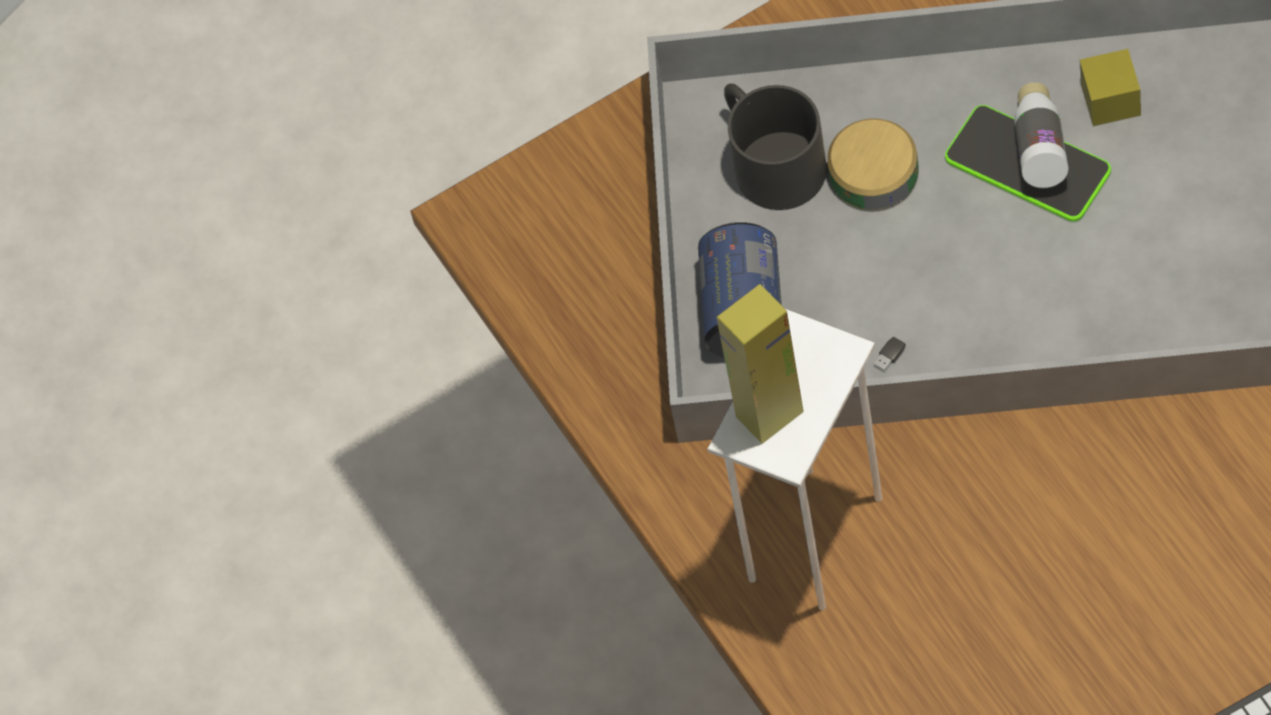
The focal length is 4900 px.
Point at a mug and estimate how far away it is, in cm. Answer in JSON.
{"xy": [775, 145], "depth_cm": 467.1}
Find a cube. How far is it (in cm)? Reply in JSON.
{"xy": [1110, 87], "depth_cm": 461.1}
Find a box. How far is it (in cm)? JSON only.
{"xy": [761, 363], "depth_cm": 410.1}
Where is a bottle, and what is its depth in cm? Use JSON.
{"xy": [1039, 137], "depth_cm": 457.2}
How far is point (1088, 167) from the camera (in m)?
4.62
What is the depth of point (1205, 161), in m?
4.62
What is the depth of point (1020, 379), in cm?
446.3
